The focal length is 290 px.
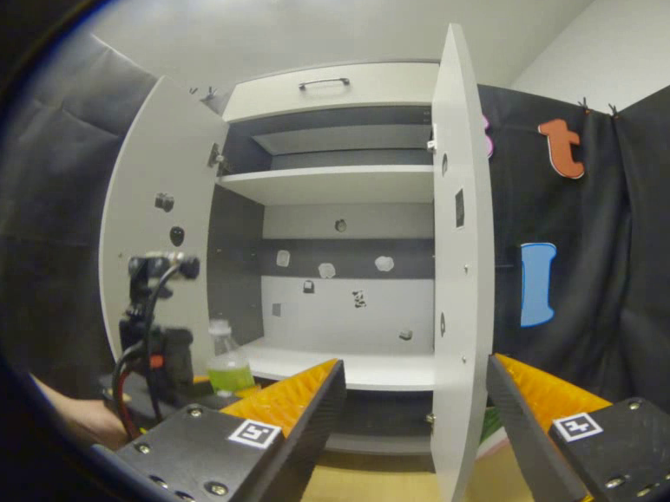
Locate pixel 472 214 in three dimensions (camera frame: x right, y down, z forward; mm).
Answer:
(111, -34, 205)

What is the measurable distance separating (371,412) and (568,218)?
2.969ft

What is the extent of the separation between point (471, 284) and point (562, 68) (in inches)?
74.03

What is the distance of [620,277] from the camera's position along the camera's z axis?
1.909ft

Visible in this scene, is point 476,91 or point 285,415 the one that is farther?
point 476,91

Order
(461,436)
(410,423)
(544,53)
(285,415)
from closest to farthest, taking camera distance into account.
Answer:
1. (285,415)
2. (461,436)
3. (410,423)
4. (544,53)

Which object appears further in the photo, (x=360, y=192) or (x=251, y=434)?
(x=360, y=192)

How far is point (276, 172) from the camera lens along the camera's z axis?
554 mm

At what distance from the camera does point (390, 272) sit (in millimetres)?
757

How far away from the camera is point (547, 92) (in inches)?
43.51

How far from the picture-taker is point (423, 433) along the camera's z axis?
458 mm

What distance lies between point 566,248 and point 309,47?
2.025 meters

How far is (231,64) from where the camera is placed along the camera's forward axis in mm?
1499

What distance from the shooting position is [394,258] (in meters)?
0.756

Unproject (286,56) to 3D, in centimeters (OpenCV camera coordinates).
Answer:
(-47.2, -153.8, 152.9)

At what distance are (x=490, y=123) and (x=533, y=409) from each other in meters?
0.987

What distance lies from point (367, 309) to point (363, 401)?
0.293 metres

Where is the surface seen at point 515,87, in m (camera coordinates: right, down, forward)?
(1.349, -1.554, 1.530)

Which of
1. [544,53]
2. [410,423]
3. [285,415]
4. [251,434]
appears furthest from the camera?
[544,53]

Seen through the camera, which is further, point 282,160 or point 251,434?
point 282,160

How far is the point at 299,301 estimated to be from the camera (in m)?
0.821

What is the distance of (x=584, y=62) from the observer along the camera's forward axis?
693 mm

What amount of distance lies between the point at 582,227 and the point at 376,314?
0.774 m
